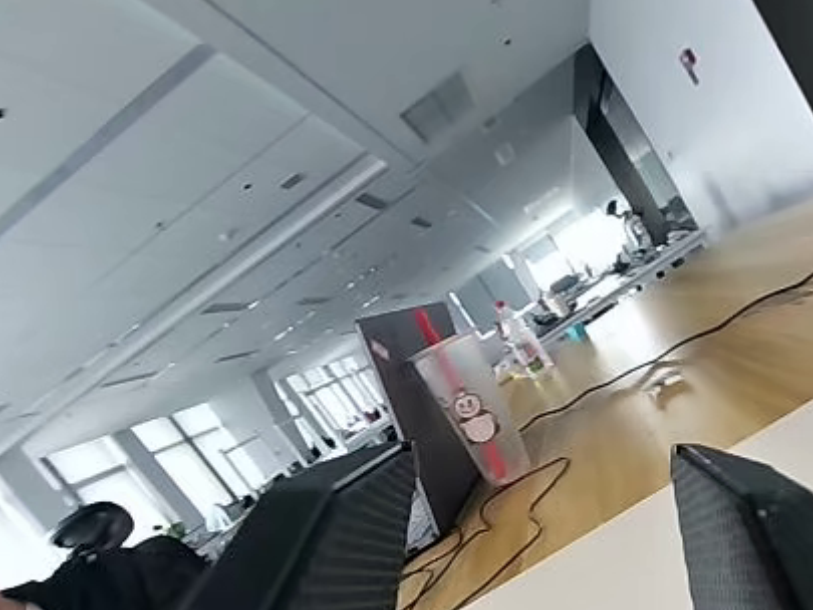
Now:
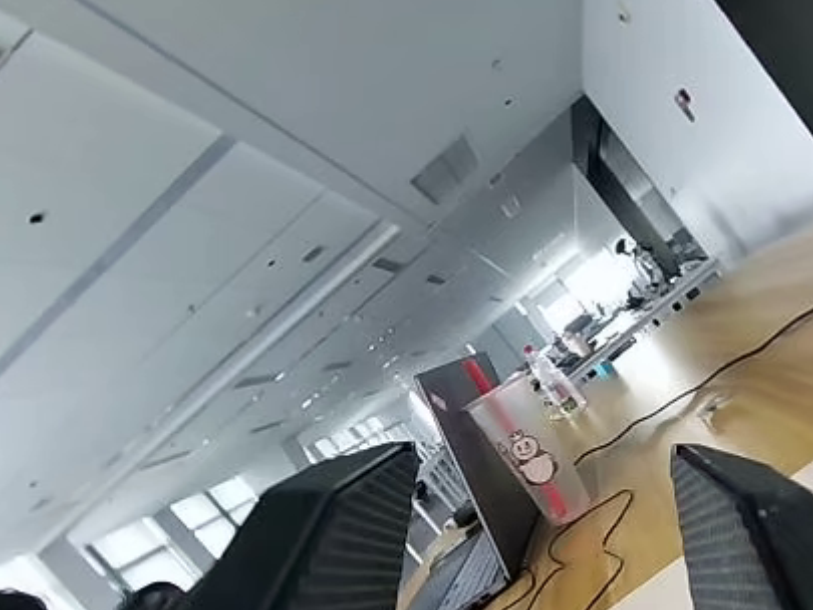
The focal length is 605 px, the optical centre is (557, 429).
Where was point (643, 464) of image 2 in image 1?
[586, 433]
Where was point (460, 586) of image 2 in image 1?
hidden
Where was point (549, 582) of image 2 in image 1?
[471, 542]
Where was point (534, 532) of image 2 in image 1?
[473, 492]
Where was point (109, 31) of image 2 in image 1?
out of view
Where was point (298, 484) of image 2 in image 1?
on the gripper
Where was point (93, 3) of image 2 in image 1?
out of view
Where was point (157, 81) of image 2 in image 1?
out of view
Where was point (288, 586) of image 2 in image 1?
on the gripper
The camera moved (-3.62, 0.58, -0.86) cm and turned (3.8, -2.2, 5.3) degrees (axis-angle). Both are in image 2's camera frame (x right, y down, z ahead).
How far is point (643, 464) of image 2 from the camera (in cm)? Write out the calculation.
In image 1: (586, 433)
Lens distortion: small
Without the rotation = (586, 433) rotated by (-3.8, 2.2, -5.3) degrees = (612, 469)
Parallax in x = 612 − 643 = -31 px
Pixels from centre = 612 − 557 = 55 px
Depth = (focal length × move right − pixels from centre × move ahead) ÷ parallax = (605 × (-3.62) − 55 × (-0.86)) ÷ (-31) = (-2190.1 − (-47.3)) ÷ (-31) = -2142.8 ÷ (-31) = 69.1 cm
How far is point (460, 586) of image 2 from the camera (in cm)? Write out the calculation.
In image 1: hidden, so can't triangulate
Depth ≈ 75.1 cm
